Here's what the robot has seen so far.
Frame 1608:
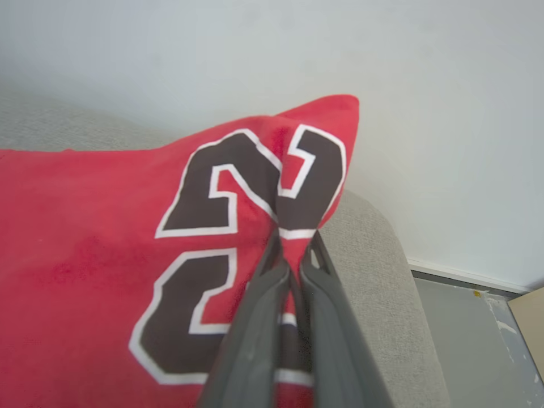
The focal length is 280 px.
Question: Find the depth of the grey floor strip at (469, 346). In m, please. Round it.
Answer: About 0.59 m.

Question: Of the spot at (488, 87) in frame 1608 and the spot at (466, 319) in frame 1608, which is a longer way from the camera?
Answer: The spot at (466, 319) in frame 1608.

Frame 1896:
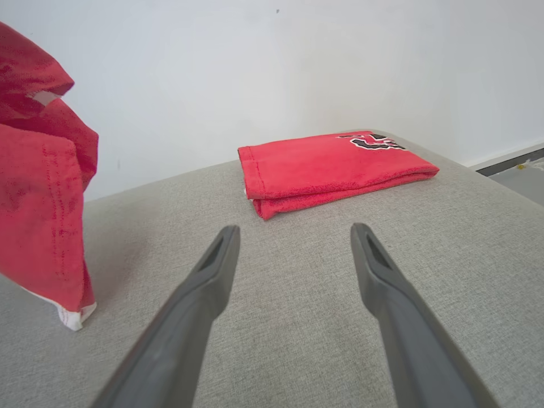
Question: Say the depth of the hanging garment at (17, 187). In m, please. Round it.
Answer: About 0.18 m.

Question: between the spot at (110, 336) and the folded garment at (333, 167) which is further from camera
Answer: The folded garment at (333, 167).

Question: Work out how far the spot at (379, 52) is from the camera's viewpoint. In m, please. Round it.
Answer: About 0.60 m.

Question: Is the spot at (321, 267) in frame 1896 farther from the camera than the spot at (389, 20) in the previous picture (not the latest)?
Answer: No.

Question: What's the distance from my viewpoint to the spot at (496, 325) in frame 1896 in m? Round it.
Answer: About 0.15 m.

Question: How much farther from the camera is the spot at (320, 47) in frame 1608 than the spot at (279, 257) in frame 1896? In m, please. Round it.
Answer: 0.09 m.

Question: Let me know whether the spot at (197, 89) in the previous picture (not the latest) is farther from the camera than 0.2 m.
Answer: Yes.

